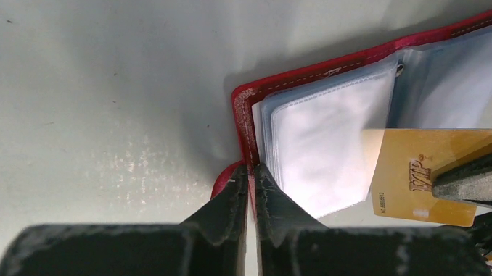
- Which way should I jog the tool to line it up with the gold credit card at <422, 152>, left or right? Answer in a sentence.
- To grasp the gold credit card at <422, 152>, the jaws have to slide right.
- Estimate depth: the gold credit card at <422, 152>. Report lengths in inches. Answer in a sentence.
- The distance between the lens and the gold credit card at <422, 152> is 6.0 in.
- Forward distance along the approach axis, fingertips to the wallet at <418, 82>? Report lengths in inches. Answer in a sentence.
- Depth-wise, along the approach, the wallet at <418, 82> lies in front of the fingers by 1.2 in.
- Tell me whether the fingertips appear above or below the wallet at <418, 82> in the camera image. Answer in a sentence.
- The fingertips appear below the wallet at <418, 82> in the camera image.
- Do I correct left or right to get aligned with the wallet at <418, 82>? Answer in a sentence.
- To bring the tool in line with the wallet at <418, 82>, nudge it right.
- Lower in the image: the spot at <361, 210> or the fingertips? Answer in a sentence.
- In the image, the spot at <361, 210> appears lower than the fingertips.
